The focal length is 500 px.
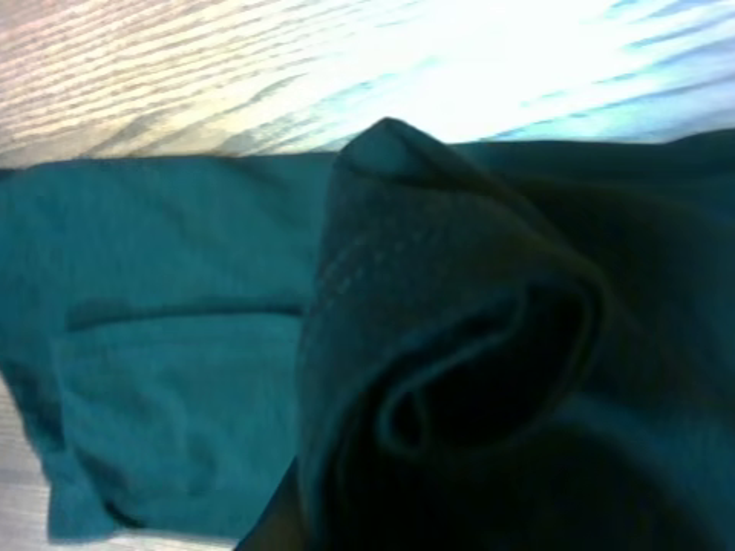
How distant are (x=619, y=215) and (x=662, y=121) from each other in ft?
0.11

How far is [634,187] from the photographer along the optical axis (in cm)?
17.2

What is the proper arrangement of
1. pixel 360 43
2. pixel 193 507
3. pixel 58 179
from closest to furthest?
1. pixel 360 43
2. pixel 58 179
3. pixel 193 507

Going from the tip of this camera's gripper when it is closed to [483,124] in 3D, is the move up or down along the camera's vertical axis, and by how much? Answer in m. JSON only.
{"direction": "up", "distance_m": 0.090}

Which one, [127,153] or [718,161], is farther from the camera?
[127,153]

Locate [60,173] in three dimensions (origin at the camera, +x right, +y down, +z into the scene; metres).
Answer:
(-0.140, -0.046, 0.221)

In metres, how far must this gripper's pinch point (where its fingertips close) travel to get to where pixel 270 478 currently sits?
0.15

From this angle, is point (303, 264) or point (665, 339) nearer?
point (665, 339)

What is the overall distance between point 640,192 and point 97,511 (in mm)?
296

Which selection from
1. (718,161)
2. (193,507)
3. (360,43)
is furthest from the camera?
(193,507)

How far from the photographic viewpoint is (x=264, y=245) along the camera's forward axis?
209mm

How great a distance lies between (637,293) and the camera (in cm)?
17.2

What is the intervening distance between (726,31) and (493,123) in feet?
0.24

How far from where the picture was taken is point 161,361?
0.23 metres

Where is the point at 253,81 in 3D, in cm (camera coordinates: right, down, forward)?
(-4.9, -8.2, 20.9)

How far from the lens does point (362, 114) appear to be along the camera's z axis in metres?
0.20

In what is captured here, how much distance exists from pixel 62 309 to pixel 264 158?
128 mm

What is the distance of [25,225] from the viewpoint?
8.92 inches

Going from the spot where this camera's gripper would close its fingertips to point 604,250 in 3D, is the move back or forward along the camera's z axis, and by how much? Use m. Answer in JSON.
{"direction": "forward", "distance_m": 0.079}

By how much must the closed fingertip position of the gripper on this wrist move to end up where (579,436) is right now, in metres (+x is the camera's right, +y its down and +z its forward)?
(0.076, 0.022, 0.079)

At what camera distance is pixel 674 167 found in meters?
0.17

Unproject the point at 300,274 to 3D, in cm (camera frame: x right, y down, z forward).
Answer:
(-2.8, 0.0, 20.7)

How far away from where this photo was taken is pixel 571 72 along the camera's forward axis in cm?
17.2

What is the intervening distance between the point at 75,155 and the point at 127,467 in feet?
0.52

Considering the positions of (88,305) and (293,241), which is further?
(88,305)

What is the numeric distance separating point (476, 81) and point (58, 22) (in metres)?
0.20

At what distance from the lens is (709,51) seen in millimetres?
160
